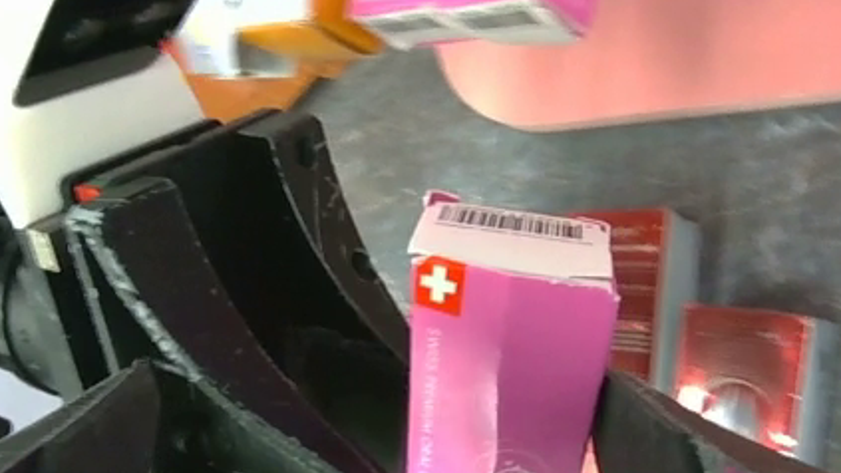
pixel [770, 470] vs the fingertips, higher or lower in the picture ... lower
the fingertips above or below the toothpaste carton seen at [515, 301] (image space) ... below
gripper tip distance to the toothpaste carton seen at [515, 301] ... 3.5 cm
